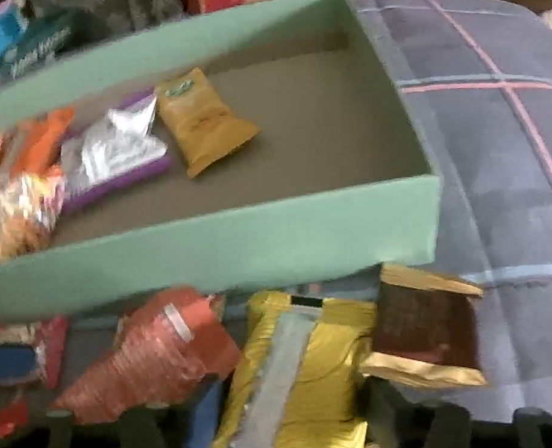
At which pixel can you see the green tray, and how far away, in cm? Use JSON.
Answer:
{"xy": [216, 257], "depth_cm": 19.8}

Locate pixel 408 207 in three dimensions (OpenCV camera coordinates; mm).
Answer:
(55, -8, 181)

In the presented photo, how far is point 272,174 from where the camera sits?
0.27m

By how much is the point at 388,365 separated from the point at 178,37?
12.59 inches

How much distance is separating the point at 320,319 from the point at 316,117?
0.18 metres

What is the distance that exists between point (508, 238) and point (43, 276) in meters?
0.24

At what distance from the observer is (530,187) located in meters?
0.23

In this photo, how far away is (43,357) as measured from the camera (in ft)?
0.69

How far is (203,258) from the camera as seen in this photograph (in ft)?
0.65

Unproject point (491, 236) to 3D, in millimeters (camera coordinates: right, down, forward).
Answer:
(110, 4, 212)

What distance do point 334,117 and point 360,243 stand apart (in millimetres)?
129

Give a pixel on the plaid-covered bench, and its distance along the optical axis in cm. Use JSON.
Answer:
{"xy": [547, 192], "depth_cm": 22.6}

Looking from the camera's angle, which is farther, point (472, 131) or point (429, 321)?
point (472, 131)

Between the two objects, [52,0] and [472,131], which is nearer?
[472,131]

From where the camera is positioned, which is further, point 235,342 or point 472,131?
point 472,131

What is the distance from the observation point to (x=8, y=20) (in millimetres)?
843

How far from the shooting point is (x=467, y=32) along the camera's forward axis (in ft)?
1.21

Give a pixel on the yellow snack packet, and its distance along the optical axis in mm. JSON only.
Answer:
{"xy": [307, 391], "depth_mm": 134}

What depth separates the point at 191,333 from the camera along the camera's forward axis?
18.6cm

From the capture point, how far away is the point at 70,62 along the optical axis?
358 mm
